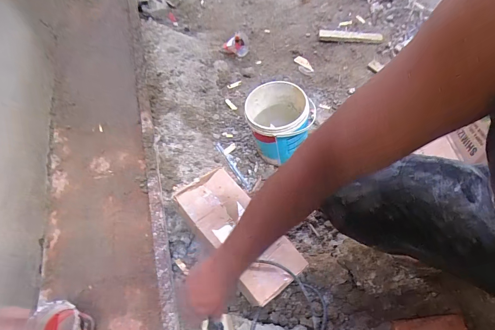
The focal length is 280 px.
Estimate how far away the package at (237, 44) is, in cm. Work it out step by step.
Edges: (222, 45), (248, 45)
Physical size ≈ 10.4 cm
Size in the image = 248 − 222 = 26 px
Depth = focal length × physical size ÷ size in the image = 280 × 10.4 ÷ 26 = 112.0 cm
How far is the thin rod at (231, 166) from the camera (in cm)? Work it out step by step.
Edges: (215, 143), (249, 189)
Physical size ≈ 18.2 cm
Size in the image = √((249 − 215)² + (189 − 143)²) = 57 px
Depth = focal length × physical size ÷ size in the image = 280 × 18.2 ÷ 57 = 89.4 cm
